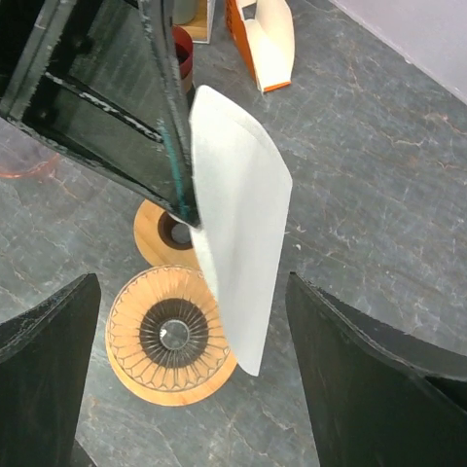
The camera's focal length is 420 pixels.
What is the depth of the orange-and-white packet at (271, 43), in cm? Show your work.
Actual span: about 8.3 cm
Endpoints: (237, 46), (294, 42)
Apparent span = sqrt((294 - 237)^2 + (46 - 42)^2) = 57 px
Distance = focal length * actual span / apparent span = 420 * 8.3 / 57 = 61.2 cm
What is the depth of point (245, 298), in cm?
18.6
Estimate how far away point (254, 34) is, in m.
0.64
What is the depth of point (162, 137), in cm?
16.6
